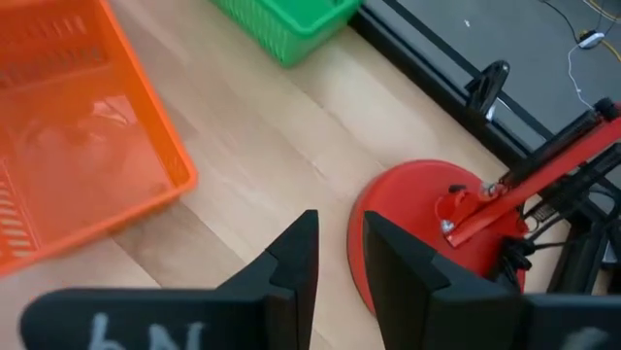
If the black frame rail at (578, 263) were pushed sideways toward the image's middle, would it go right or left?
left
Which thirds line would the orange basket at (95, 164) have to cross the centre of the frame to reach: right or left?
right
